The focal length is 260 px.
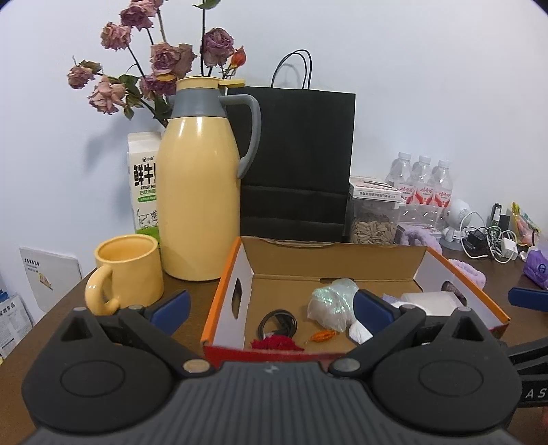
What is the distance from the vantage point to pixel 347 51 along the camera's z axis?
490 mm

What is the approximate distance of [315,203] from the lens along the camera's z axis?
1.649 feet

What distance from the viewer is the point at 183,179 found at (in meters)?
0.340

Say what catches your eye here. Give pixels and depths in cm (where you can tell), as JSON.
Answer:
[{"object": "red tuft", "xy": [276, 342], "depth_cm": 23.0}, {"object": "counter", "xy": [40, 328]}, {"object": "black cable", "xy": [277, 323]}]

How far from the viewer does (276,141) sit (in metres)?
0.478

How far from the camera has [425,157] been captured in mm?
542

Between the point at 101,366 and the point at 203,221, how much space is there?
32.3 cm

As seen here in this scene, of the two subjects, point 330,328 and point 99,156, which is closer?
point 330,328

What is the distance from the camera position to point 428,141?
1.818 ft

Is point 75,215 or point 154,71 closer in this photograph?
point 154,71

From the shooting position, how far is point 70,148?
0.575 metres

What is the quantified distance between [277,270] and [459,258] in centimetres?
48.6

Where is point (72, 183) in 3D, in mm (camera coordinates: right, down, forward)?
(-627, -141, 612)

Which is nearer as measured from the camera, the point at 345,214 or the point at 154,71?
the point at 154,71

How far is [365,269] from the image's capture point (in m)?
0.404

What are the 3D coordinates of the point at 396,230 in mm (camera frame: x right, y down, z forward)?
(261, 4, 499)

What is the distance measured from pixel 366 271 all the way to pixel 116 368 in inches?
16.08

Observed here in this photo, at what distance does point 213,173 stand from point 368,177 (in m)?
0.399
